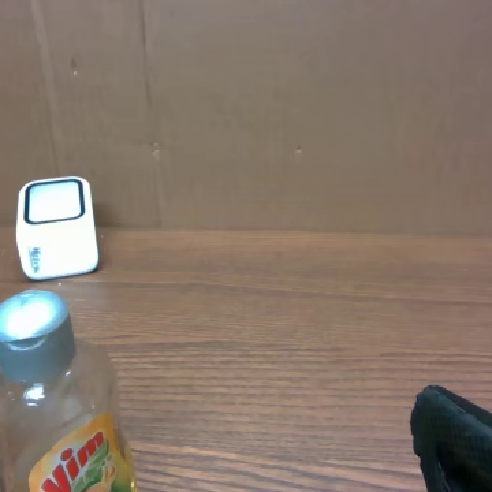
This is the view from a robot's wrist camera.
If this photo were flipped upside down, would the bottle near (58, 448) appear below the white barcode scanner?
no

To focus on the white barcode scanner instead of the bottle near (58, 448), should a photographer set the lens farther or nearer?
farther

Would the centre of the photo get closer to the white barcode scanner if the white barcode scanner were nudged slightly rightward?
yes

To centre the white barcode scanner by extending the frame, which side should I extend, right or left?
left

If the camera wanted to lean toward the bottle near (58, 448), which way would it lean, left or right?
left

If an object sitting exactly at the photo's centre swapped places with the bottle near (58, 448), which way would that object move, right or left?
left

